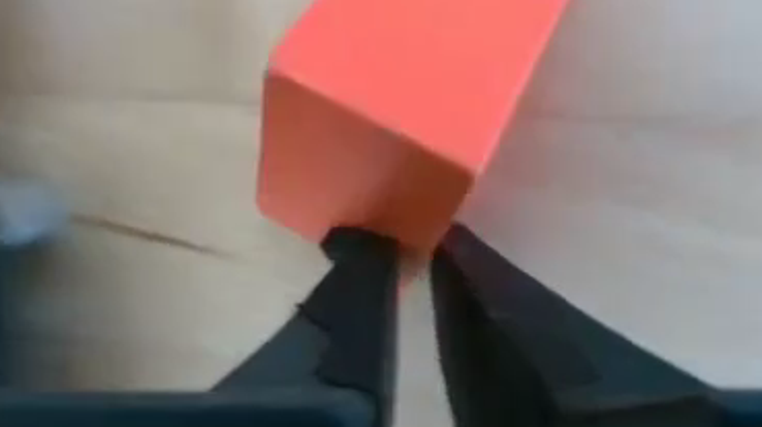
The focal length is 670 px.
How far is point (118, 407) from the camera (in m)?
0.035
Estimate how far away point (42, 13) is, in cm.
12.1
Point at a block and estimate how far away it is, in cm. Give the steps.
Location: (405, 56)
Edges: (293, 24), (502, 129)
Size in pixels = √((502 − 293)² + (129 − 24)²) = 234 px
True size ≈ 2.9 cm
Distance = focal length × true size ÷ size in pixels = 670 × 2.9 ÷ 234 = 8.3 cm
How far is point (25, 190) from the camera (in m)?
0.127
